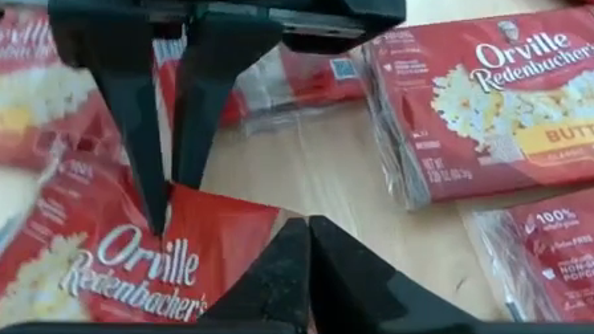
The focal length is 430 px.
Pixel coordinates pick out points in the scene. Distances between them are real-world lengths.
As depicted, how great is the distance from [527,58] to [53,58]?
0.242 metres

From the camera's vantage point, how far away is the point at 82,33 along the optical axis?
0.127m

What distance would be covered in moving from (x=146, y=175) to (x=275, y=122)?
8.6 centimetres

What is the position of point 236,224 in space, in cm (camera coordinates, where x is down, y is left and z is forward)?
(1.7, 1.8, 12.9)

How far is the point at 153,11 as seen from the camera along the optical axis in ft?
0.476

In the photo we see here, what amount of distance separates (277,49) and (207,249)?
128 millimetres

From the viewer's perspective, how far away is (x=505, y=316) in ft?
0.572

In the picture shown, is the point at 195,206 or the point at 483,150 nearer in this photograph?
the point at 195,206

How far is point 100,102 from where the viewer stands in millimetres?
200

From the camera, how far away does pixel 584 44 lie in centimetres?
22.9

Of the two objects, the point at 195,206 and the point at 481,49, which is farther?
the point at 481,49

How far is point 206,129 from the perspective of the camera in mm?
151

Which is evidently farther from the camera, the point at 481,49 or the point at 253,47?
the point at 481,49

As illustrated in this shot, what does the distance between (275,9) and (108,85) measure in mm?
68

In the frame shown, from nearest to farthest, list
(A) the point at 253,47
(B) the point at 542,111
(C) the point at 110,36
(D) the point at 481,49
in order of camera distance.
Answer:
(C) the point at 110,36
(A) the point at 253,47
(B) the point at 542,111
(D) the point at 481,49

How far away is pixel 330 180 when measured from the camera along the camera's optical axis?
20.1 centimetres

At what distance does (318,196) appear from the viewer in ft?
0.645

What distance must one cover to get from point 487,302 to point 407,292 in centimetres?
12.8

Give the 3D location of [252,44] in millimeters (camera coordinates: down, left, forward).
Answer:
(-43, 16, 149)

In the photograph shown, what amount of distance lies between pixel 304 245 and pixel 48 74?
7.43 inches

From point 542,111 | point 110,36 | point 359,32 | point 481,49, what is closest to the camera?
point 110,36

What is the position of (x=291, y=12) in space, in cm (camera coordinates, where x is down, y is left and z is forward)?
(-5.9, 0.3, 16.3)

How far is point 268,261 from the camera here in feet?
0.257
